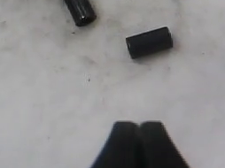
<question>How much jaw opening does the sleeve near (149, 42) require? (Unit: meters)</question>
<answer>For the sleeve near (149, 42), the width is 0.017 m.</answer>
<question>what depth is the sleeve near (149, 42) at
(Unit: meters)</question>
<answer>The estimated depth of the sleeve near (149, 42) from the camera is 0.335 m.</answer>
